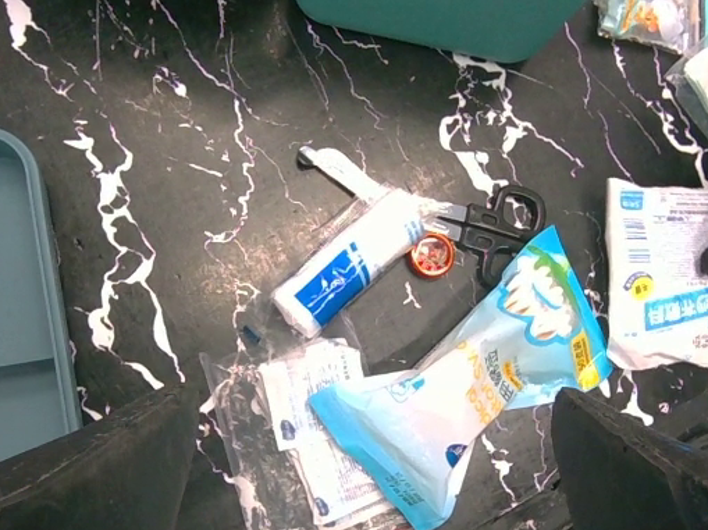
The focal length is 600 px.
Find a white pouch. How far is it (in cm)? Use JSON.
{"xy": [680, 315], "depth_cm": 34.8}
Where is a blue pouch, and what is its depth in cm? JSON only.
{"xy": [406, 419], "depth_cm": 28.6}
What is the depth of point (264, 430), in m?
0.31
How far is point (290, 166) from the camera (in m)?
0.32
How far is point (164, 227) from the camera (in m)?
0.31
